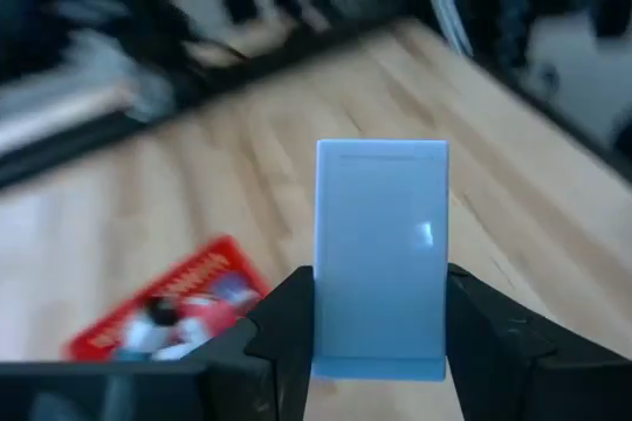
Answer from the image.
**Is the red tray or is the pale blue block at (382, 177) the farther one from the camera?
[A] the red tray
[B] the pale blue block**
A

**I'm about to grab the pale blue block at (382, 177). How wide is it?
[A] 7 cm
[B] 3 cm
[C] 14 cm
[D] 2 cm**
B

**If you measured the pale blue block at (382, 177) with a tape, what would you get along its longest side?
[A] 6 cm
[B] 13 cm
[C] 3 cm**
A

